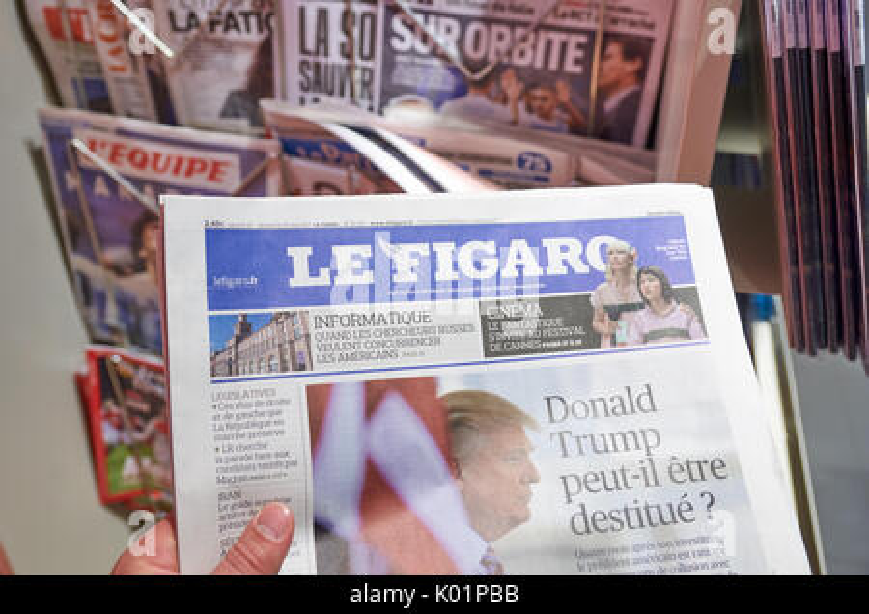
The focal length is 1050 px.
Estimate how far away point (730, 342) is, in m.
0.85
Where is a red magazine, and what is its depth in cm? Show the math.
Position in the image: (128, 427)
Edges: (112, 348), (141, 506)
Apparent span = √((141 - 112)² + (506 - 348)²) = 161 px
Actual span ≈ 19.0 cm
Distance = focal length · actual span / apparent span = 1050 · 19.0 / 161 = 123.9 cm
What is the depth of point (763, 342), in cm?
110.3
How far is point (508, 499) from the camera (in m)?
0.79
